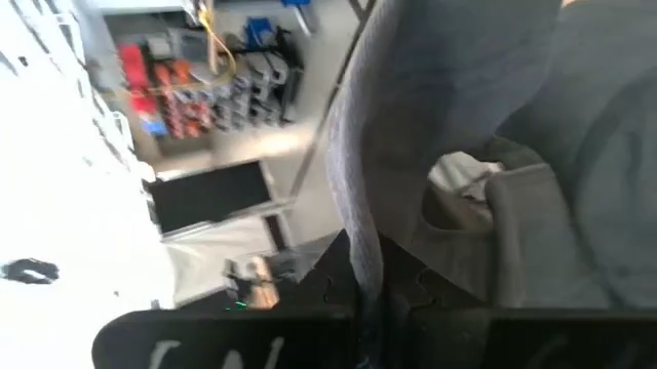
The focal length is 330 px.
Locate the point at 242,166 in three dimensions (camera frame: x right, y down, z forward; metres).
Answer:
(-1.406, -0.338, 5.282)

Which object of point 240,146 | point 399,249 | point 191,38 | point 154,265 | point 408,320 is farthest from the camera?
point 240,146

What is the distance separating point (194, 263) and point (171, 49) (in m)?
2.908

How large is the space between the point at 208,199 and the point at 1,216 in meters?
2.518

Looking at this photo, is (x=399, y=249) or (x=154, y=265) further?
(x=154, y=265)

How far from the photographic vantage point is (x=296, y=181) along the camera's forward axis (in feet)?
13.648

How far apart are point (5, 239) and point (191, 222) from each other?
227.9 cm

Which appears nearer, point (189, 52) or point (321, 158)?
point (189, 52)

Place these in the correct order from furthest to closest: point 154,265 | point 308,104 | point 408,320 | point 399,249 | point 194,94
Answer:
point 154,265 → point 308,104 → point 194,94 → point 399,249 → point 408,320

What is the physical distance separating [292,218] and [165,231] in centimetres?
174.8

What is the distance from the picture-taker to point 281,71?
3035mm

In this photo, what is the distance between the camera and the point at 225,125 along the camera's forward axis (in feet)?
11.303

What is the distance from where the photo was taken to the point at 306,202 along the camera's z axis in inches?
155.96

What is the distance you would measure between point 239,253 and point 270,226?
1.957 ft

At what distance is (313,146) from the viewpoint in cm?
331.4

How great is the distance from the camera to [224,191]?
503.2 cm

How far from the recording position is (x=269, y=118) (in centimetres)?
361.6

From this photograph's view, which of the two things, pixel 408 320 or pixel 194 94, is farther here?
pixel 194 94

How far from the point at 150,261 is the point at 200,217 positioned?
853 millimetres

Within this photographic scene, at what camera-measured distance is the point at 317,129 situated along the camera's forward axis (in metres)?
3.127

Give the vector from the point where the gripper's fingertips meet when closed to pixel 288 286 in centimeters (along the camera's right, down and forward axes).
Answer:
(-34.1, 75.3, 248.8)

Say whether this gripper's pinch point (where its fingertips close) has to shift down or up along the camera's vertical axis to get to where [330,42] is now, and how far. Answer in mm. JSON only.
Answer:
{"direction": "up", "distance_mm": 1113}

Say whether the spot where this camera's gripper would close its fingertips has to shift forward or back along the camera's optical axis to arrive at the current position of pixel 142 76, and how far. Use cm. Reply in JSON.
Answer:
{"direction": "forward", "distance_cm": 250.3}

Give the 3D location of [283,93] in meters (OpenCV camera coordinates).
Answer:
(-0.479, -0.950, 3.354)

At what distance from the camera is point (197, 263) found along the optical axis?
14.704 ft

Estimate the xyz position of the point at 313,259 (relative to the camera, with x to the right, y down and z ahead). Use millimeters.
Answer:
(-140, 568, 2622)

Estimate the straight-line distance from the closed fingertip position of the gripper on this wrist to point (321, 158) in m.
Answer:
3.091
